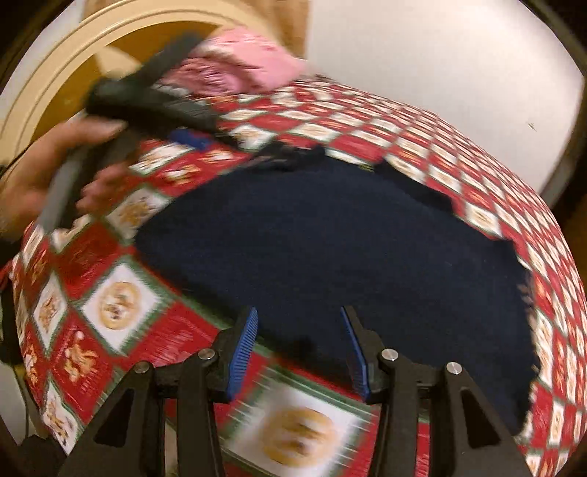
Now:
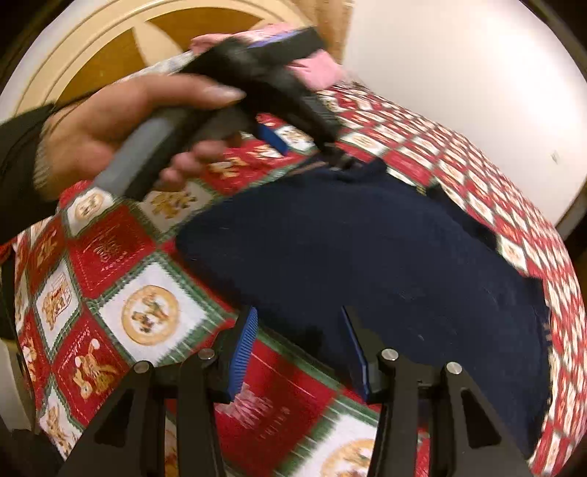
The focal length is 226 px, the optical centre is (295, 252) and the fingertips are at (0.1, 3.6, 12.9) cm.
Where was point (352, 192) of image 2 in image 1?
[287, 179]
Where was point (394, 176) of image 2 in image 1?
[337, 158]
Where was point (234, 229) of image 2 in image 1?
[187, 228]
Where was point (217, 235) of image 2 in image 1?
[172, 235]
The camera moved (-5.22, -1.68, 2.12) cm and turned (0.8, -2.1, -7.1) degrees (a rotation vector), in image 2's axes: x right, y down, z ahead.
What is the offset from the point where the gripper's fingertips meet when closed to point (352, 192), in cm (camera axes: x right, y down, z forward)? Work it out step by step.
Same point in image 1: (287, 179)
Lens distortion: small
Corrected for the turn = (287, 179) rotated by (-0.8, 2.1, 7.1) degrees = (304, 183)
Disparity in x = 304 − 352 = -48 px
Pixels from centre = 304 − 295 = 9 px
Depth = (focal length × move right − pixels from centre × move ahead) / disparity = (226 × (-5.22) − 9 × 2.12) / (-48) = (-1179.72 − 19.08) / (-48) = -1198.8 / (-48) = 25.0 cm
Right of the camera ≈ 6.5 cm
Down from the camera ≈ -7.0 cm
From the fingertips = (right, down, depth) − fingertips = (6.5, -7.0, 25.0) − (0.1, 3.6, 12.9) = (6.4, -10.6, 12.1) cm
Would the fingertips close on that exact spot? no
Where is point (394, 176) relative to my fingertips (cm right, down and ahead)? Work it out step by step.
Same point in image 1: (337, 158)
Lens distortion: too large to triangulate
Depth ≈ 30.0 cm
Right of the camera ≈ 14.8 cm
Down from the camera ≈ -11.3 cm
From the fingertips = (right, down, depth) − fingertips = (14.8, -11.3, 30.0) − (0.1, 3.6, 12.9) = (14.7, -14.9, 17.1) cm
Would the fingertips close on that exact spot? no
